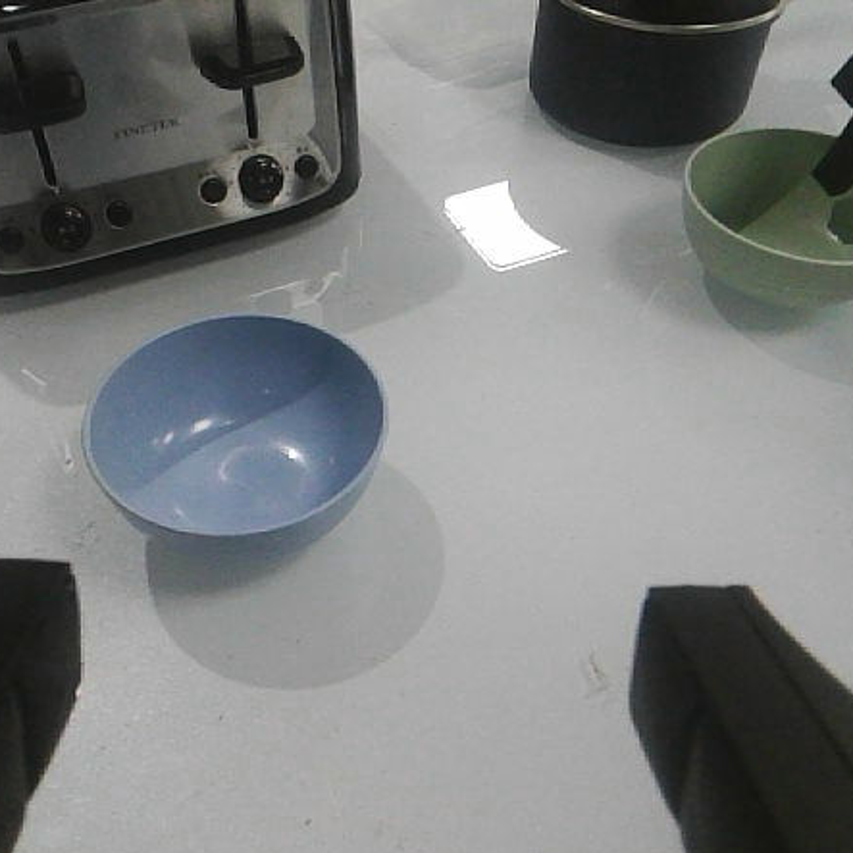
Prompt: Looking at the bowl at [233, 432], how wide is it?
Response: approximately 13.1 cm

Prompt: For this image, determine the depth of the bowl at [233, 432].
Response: approximately 47.7 cm

